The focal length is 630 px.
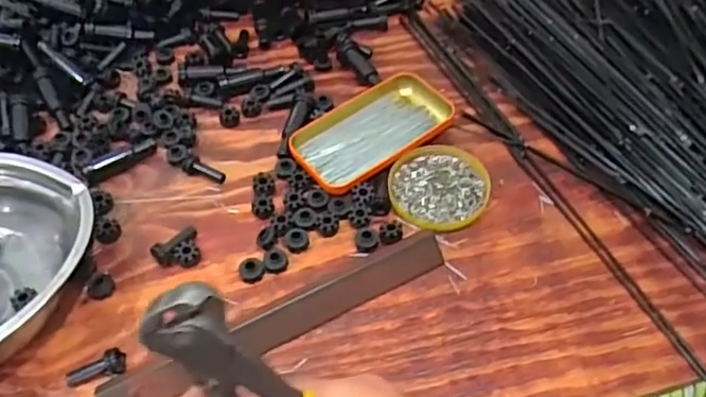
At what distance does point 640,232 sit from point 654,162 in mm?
66

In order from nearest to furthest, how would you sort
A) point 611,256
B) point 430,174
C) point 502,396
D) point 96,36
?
1. point 502,396
2. point 611,256
3. point 430,174
4. point 96,36

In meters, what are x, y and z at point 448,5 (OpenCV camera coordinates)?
(0.104, -0.209, 0.681)

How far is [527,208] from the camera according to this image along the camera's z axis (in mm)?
523

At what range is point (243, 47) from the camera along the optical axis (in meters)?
0.664

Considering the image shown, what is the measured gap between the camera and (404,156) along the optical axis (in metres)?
0.550

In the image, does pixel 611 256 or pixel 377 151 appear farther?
pixel 377 151

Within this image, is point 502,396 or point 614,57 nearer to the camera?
point 502,396

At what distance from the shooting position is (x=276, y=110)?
607 millimetres

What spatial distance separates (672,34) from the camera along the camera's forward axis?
568 millimetres

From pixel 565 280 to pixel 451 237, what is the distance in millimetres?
93

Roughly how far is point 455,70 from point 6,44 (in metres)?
0.443

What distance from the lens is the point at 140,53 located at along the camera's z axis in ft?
2.167

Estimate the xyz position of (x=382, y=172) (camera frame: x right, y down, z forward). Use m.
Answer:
(0.025, -0.022, 0.537)

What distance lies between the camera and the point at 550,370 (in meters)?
0.438

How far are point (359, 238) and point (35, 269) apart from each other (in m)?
0.264

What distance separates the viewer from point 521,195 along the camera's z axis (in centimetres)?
53.2

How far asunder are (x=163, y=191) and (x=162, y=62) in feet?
0.562

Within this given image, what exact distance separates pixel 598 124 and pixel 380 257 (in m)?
0.236

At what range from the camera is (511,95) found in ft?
1.973

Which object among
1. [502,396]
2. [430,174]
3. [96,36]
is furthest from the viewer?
[96,36]

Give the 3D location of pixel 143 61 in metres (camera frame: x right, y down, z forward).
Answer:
(-0.219, -0.144, 0.656)

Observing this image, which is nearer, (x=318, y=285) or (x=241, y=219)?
(x=318, y=285)
